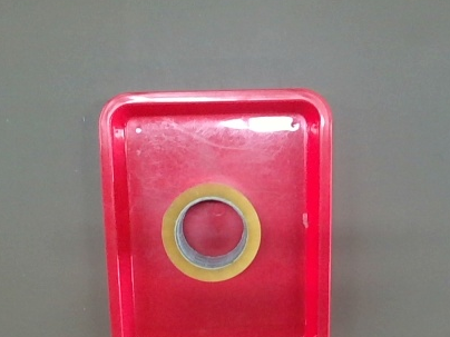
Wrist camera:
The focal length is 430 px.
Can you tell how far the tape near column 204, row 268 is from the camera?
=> 19.4in.
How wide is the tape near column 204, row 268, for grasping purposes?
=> 4.3in, roughly.
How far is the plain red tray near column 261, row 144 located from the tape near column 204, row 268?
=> About 6.4in apart.
